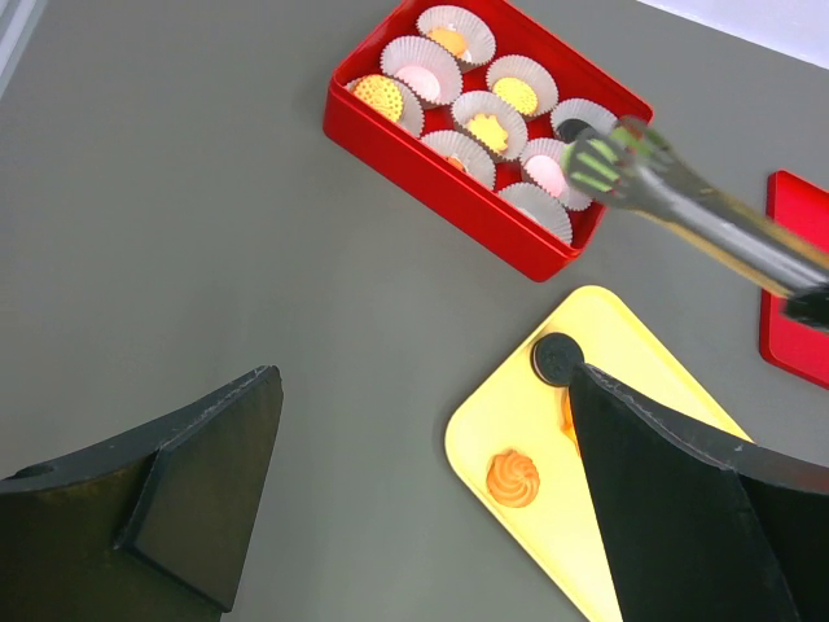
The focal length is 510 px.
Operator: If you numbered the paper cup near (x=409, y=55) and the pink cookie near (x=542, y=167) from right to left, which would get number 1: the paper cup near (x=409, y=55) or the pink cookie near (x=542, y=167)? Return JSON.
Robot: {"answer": "the pink cookie"}
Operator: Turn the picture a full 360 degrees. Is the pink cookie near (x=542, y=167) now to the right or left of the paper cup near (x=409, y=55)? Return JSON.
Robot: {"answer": "right"}
